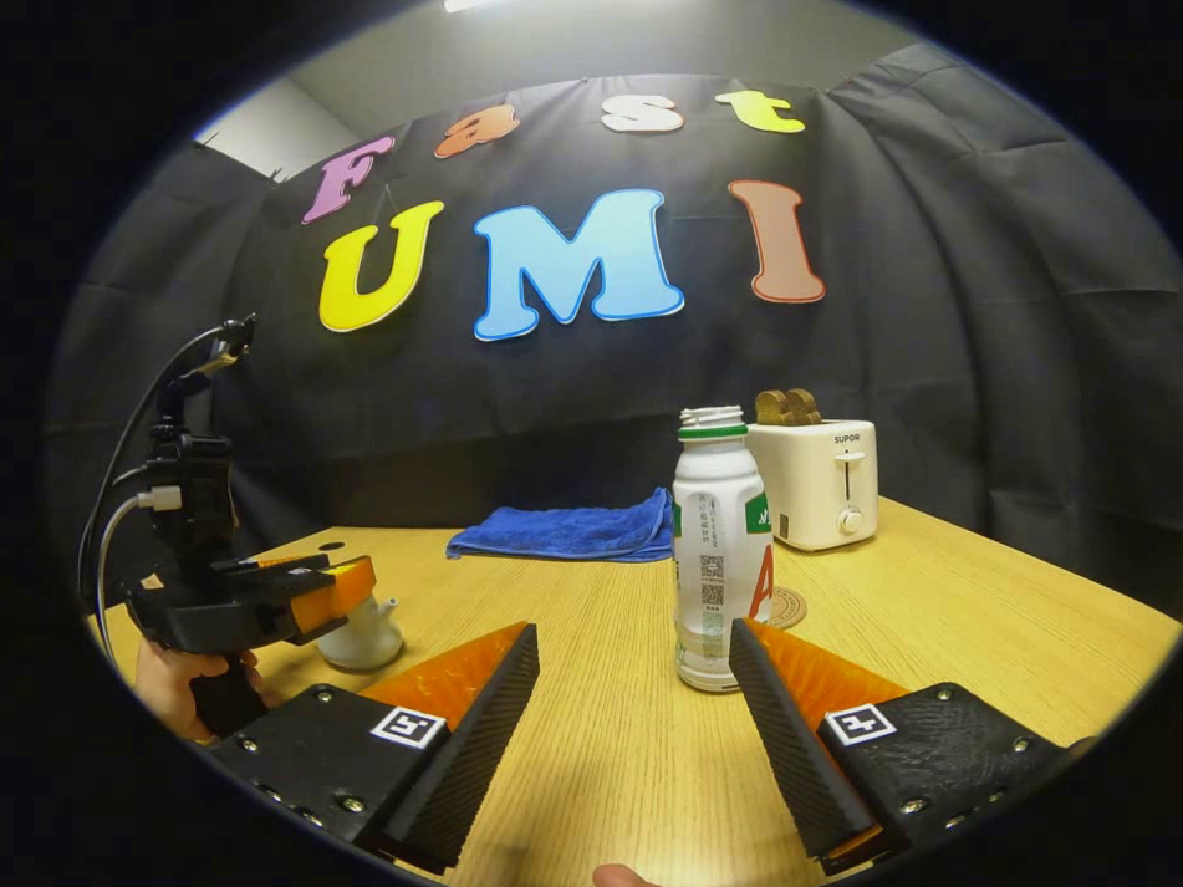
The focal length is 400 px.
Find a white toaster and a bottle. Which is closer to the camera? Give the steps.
White toaster: pixel (815, 458), depth ≈ 41.7 cm
Bottle: pixel (722, 501), depth ≈ 19.4 cm
Compare the depths: 19.4 < 41.7
Answer: bottle
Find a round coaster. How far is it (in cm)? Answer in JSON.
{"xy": [788, 607], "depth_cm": 30.8}
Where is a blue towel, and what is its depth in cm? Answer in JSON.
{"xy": [595, 533], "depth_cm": 53.3}
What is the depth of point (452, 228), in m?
0.58
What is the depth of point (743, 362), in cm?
63.4
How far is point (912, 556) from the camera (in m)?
0.36
